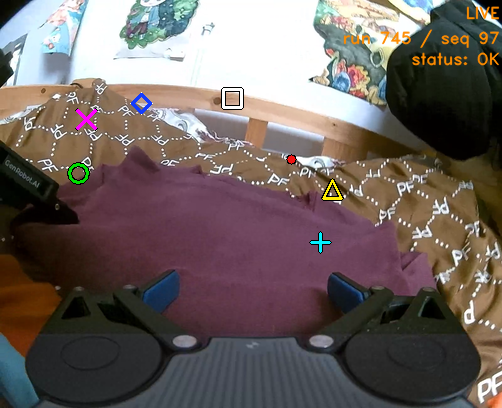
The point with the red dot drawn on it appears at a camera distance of 0.43m.
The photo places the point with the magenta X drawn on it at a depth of 0.31m.
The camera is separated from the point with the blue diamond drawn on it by 0.50m.
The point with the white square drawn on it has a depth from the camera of 0.50m.
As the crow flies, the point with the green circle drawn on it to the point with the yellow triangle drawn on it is 0.40m.
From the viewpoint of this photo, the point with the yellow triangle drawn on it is 0.36m away.
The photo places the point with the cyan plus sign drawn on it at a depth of 0.26m.
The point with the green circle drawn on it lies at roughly 0.26m from the camera.
